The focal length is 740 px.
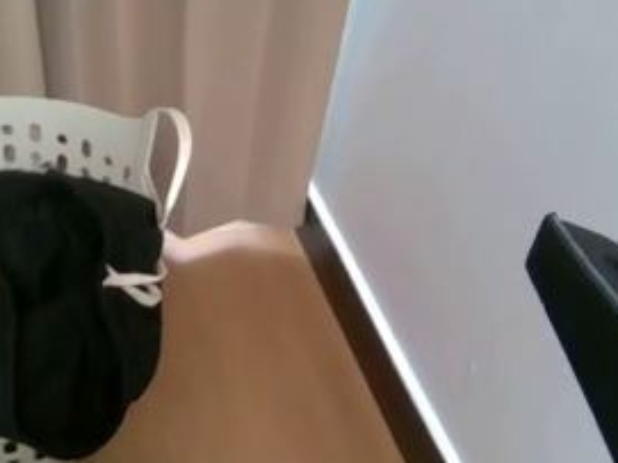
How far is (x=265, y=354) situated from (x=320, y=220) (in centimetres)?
21.6

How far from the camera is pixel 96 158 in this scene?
0.848 meters

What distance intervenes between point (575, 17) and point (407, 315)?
397 mm

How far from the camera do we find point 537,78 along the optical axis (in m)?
0.652

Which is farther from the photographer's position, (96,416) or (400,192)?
(400,192)

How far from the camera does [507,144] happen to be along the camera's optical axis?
694 mm

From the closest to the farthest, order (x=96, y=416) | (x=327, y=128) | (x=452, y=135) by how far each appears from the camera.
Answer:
(x=96, y=416) → (x=452, y=135) → (x=327, y=128)

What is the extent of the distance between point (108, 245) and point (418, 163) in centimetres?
38.8

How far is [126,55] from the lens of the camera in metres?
0.878

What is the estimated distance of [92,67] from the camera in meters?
0.861

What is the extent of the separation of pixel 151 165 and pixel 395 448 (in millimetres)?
466

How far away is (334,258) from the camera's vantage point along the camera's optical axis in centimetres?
107.3

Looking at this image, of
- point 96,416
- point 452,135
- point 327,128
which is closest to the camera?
point 96,416

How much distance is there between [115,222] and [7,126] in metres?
0.350

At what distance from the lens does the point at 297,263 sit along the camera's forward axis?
1157 mm

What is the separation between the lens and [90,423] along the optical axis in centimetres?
54.8

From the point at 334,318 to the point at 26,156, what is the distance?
0.487 metres

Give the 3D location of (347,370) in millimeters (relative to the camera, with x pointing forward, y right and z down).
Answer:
(1017, 51, 191)

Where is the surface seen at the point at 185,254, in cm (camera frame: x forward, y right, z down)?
(113.7, -19.2, 3.6)

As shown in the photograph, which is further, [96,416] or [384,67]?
[384,67]

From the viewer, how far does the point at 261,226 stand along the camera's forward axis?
3.957ft

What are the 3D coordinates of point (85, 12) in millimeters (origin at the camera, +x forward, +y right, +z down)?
(811, -249, -244)

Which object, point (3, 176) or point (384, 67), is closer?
point (3, 176)
